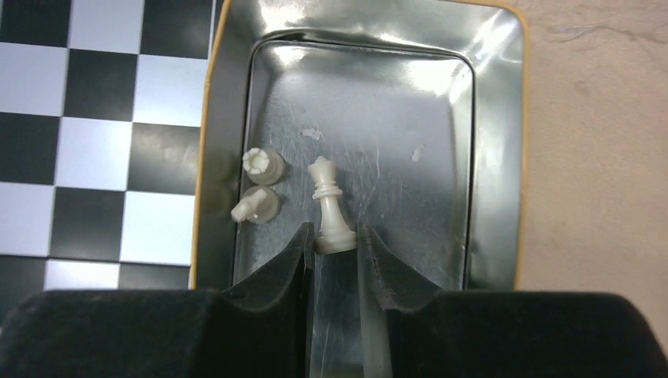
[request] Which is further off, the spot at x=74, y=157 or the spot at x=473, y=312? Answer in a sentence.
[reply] Of the spot at x=74, y=157 and the spot at x=473, y=312, the one with the larger depth is the spot at x=74, y=157.
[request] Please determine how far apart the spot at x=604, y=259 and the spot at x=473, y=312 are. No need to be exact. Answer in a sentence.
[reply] The spot at x=473, y=312 lies at a distance from the spot at x=604, y=259 of about 19 cm.
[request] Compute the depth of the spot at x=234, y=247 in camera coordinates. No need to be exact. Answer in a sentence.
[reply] The z-distance from the camera to the spot at x=234, y=247 is 16 cm.
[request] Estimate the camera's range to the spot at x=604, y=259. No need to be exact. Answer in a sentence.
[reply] The z-distance from the camera to the spot at x=604, y=259 is 18 cm.
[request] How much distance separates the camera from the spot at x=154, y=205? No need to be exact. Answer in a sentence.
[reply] The z-distance from the camera to the spot at x=154, y=205 is 15 cm.
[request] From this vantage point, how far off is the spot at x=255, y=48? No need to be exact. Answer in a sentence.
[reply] The distance between the lens and the spot at x=255, y=48 is 16 cm.
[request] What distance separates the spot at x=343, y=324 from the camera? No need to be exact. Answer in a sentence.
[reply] Along the camera's viewing axis, the spot at x=343, y=324 is 17 cm out.
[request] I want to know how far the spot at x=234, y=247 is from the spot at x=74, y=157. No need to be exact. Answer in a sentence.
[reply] The direct distance between the spot at x=234, y=247 and the spot at x=74, y=157 works out to 8 cm.
